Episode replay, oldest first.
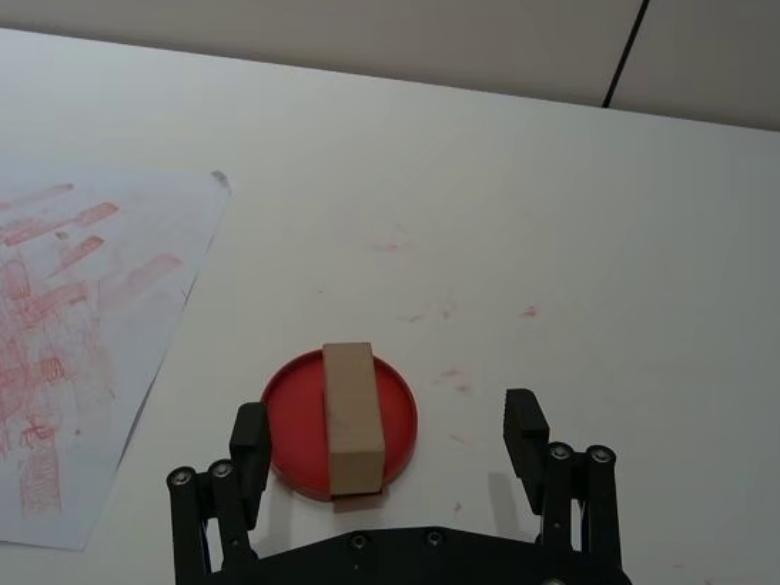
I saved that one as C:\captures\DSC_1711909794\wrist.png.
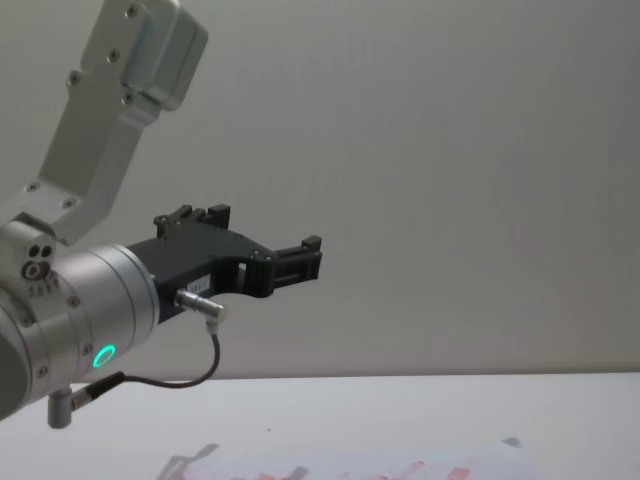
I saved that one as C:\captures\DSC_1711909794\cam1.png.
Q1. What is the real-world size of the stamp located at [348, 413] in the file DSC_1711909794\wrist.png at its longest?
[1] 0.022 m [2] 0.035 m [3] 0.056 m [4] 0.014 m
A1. 3

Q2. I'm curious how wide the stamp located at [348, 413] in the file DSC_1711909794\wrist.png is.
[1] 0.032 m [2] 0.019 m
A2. 2

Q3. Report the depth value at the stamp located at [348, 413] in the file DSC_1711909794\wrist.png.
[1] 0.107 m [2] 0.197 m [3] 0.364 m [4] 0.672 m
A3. 2

